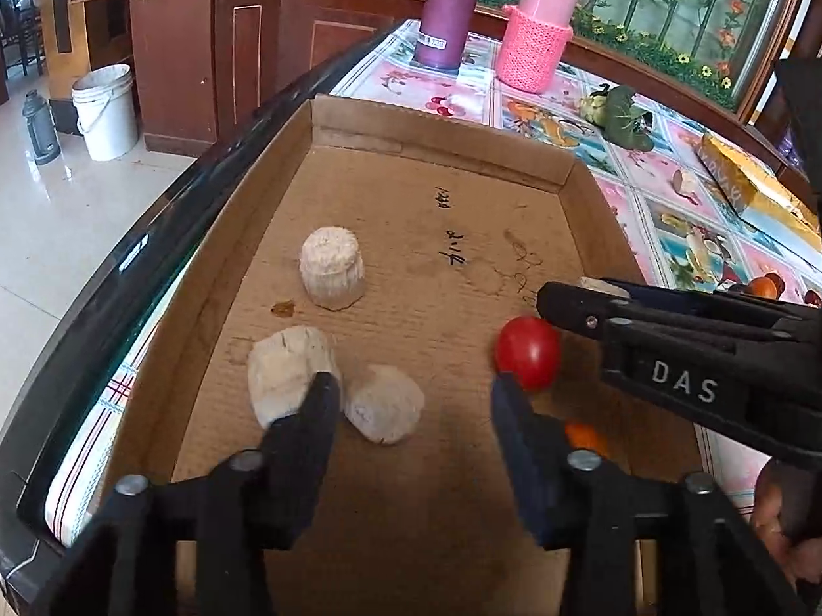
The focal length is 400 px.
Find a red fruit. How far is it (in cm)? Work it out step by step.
Position in the image: (529, 345)
Edge pixels: (494, 353), (560, 353)
Span in the image = 560 − 494 = 66 px
True span ≈ 2.8 cm
Depth = focal length × true span ÷ span in the image = 400 × 2.8 ÷ 66 = 17.0 cm
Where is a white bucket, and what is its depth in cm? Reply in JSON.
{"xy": [102, 96], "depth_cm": 115.4}
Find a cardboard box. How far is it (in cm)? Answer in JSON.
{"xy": [416, 579], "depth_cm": 11.2}
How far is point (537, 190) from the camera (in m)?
0.299
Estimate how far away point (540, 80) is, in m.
0.456
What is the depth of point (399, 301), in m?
0.194
